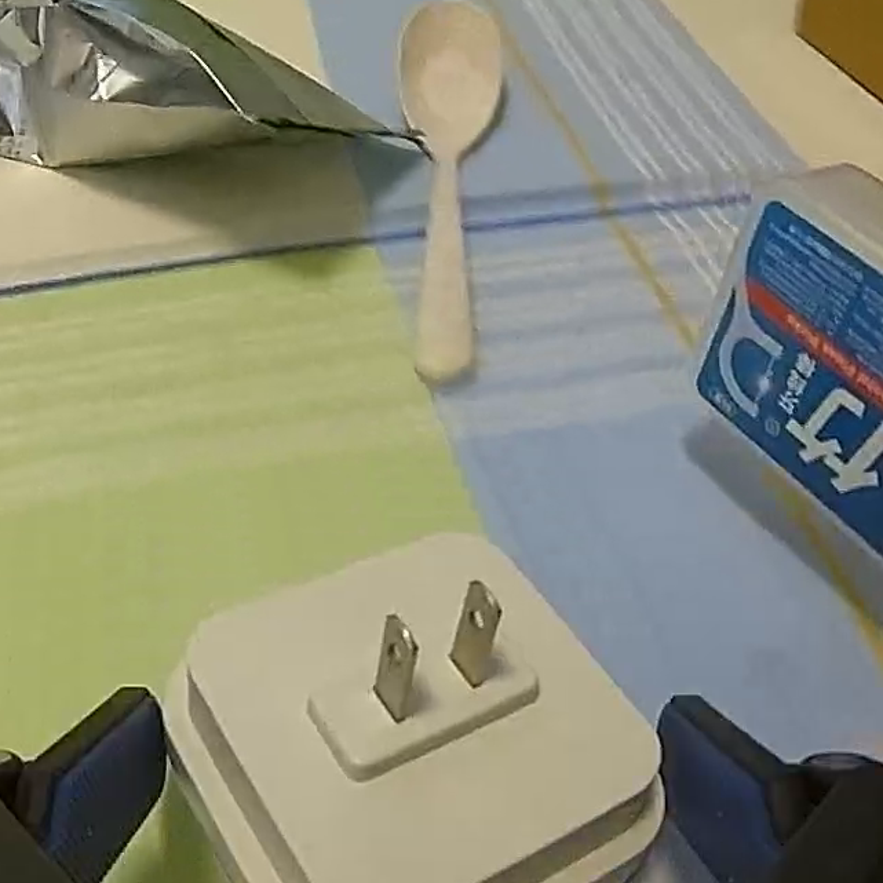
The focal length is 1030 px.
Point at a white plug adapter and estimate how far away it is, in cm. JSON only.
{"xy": [422, 785], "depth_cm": 12.8}
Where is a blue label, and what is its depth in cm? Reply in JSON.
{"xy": [849, 400], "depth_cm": 17.5}
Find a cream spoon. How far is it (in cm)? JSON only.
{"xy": [449, 193], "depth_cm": 28.5}
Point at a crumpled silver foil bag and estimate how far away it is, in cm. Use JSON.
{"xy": [77, 69], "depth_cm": 26.2}
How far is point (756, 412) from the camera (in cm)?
19.3
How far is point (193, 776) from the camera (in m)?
0.138
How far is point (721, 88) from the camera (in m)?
0.345
